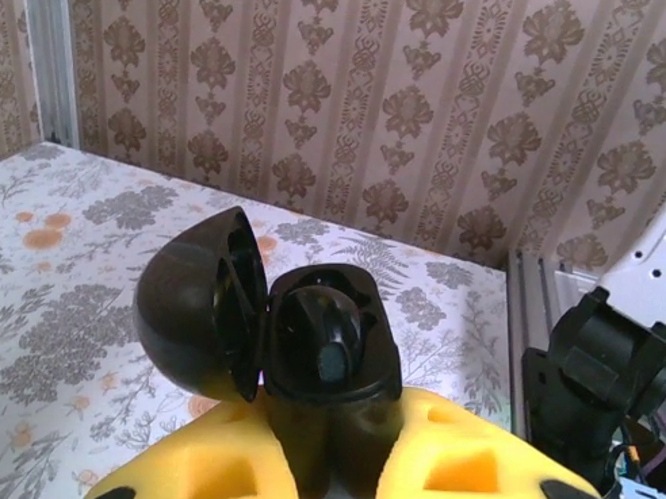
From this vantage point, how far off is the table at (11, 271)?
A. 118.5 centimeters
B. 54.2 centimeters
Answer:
B.
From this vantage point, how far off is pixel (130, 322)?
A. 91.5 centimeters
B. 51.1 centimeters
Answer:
B.
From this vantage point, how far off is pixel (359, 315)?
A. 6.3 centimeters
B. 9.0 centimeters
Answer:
B.
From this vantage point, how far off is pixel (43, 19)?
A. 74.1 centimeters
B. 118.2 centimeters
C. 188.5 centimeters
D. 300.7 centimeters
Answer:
A.
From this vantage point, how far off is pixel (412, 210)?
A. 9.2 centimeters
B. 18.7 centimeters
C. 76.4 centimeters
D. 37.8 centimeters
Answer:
C.
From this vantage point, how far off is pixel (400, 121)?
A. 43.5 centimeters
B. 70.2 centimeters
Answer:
B.
